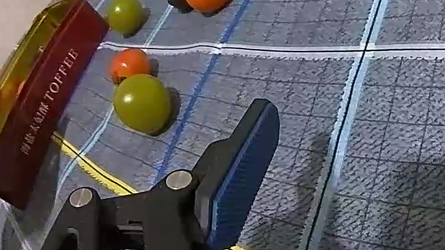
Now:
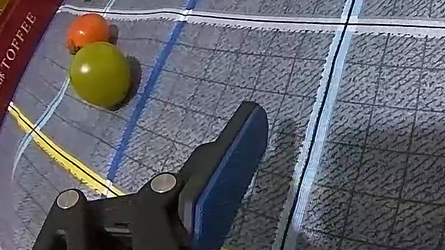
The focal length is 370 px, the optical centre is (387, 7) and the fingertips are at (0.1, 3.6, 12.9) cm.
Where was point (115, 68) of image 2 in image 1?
[156, 98]
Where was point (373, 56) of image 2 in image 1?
[388, 78]
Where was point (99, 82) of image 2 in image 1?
[141, 110]
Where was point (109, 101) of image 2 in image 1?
[151, 127]
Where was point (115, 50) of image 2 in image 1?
[156, 81]
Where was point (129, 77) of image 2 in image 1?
[169, 105]
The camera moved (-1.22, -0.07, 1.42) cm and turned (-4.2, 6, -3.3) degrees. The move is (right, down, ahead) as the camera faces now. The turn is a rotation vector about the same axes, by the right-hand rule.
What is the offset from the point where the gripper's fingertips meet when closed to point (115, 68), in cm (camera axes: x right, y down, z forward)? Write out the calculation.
Same point in image 1: (156, 98)
Lens distortion: too large to triangulate
Depth by eye ~ 15.1 cm
Right of the camera ~ -14.1 cm
Down from the camera ~ 3.2 cm
Offset = (right, down, depth) - fingertips = (-14.1, 3.2, 15.1) - (0.1, 3.6, 12.9) = (-14.2, -0.4, 2.2) cm
Would closing now pinch that exact spot? no
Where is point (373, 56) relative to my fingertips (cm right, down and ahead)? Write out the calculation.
Same point in image 1: (388, 78)
Lens distortion: small
Corrected for the turn = (388, 78) rotated by (4.2, -6, 3.3) degrees = (346, 49)
Disparity in x = 346 - 373 = -27 px
Pixels from centre = 346 - 387 = -41 px
Depth = (focal length * move right - pixels from centre * move ahead) / disparity = (370 * (-1.22) - (-41) * 1.42) / (-27) = (-451.4 - (-58.22)) / (-27) = -393.18 / (-27) = 14.6 cm
Right of the camera = (x - centre x) * depth / focal length = (373 - 387) * 14.6 / 370 = -0.6 cm
Down from the camera = (y - centre y) * depth / focal length = (56 - 7) * 14.6 / 370 = 1.9 cm
Offset = (right, down, depth) - fingertips = (-0.6, 1.9, 14.6) - (0.1, 3.6, 12.9) = (-0.7, -1.7, 1.7) cm
Would closing now pinch that exact spot? no
